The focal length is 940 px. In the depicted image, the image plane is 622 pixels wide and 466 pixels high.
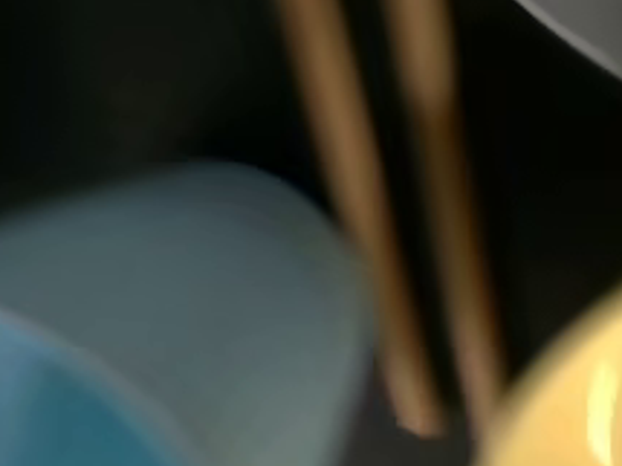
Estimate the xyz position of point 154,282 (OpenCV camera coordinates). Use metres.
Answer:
(-0.021, 0.007, 0.133)

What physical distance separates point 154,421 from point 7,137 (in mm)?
113

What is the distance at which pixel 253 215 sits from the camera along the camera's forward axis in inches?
6.69

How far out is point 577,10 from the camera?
150 millimetres

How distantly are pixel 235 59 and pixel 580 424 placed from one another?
0.096m

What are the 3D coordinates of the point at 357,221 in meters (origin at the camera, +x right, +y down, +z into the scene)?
(0.009, -0.002, 0.181)

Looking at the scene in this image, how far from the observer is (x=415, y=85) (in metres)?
0.167

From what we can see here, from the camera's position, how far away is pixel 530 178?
0.556ft

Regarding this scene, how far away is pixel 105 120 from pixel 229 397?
3.55 inches

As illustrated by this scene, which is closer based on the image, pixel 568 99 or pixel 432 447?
pixel 568 99

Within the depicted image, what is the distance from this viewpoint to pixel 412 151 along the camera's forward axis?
17.5 cm

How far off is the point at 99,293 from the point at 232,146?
0.230ft

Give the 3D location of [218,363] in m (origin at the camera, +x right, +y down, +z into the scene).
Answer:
(-0.012, 0.017, 0.127)

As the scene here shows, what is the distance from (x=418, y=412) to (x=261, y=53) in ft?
0.255

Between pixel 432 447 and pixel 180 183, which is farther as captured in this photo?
pixel 432 447

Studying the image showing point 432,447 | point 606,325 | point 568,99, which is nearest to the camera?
point 606,325

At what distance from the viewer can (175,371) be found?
0.390 ft

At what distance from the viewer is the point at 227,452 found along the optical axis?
117 millimetres

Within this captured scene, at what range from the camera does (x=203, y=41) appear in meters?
0.183

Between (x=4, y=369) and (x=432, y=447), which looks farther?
(x=432, y=447)

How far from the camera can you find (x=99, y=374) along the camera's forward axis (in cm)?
11.2

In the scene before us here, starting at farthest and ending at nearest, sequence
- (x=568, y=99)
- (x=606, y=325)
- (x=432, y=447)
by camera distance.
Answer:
(x=432, y=447)
(x=568, y=99)
(x=606, y=325)

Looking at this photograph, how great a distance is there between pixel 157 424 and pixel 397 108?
0.083m
